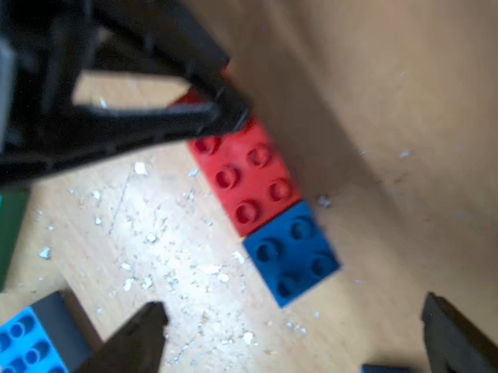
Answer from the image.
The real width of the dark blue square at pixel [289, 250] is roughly 3.0cm.
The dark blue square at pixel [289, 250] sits 12.0cm from the camera.
